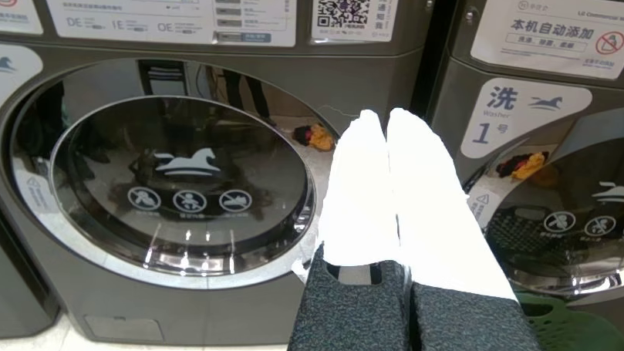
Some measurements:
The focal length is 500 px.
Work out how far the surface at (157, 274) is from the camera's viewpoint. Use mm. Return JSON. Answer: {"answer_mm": 975}
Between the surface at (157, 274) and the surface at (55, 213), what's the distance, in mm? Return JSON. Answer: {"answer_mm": 218}
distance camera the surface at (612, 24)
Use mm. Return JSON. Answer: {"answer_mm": 552}
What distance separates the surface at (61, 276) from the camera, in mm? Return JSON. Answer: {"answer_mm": 1021}
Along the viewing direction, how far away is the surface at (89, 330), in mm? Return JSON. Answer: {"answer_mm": 1188}
